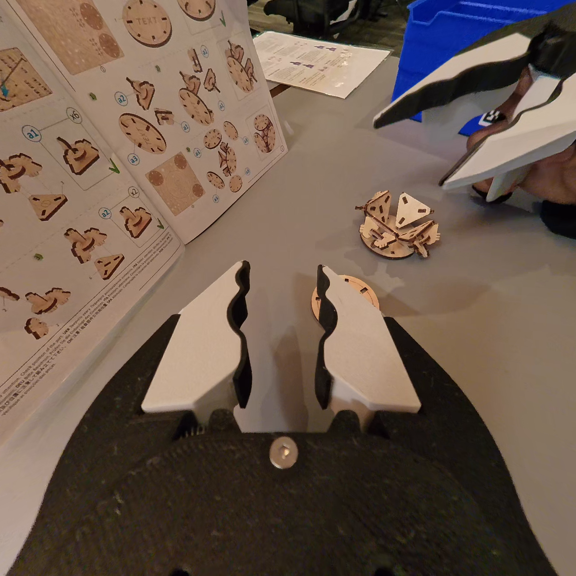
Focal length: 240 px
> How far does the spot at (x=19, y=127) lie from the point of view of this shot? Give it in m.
0.124 meters.
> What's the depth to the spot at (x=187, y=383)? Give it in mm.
68 millimeters.
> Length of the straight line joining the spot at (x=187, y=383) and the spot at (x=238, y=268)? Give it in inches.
2.6 inches.
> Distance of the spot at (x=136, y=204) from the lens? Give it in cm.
18.0 centimeters.
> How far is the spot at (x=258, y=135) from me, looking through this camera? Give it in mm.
261 millimeters.
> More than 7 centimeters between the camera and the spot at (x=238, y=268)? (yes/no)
Yes.
